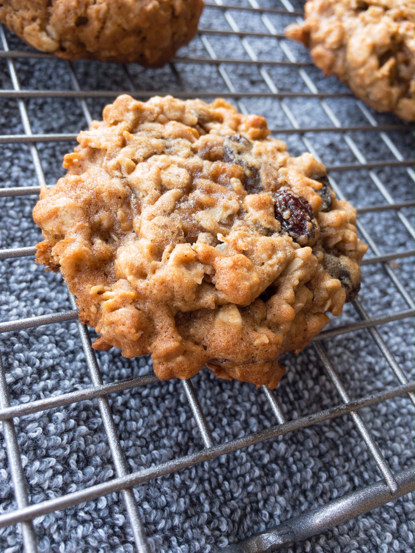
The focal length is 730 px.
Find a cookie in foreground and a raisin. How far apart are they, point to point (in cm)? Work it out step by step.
Cookie in foreground: pixel (199, 239), depth ≈ 15.4 cm
Raisin: pixel (239, 158), depth ≈ 16.9 cm
Difference in the image plane ≈ 2.1 cm
Depth difference = 16.9 - 15.4 = 1.5 cm
Straight-line distance = sqrt(difference in the image plane^2 + depth difference^2) = sqrt(2.1^2 + 1.5^2) = 2.6 cm
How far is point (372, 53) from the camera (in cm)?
22.1
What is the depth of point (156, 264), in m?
0.148
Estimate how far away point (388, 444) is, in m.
0.182
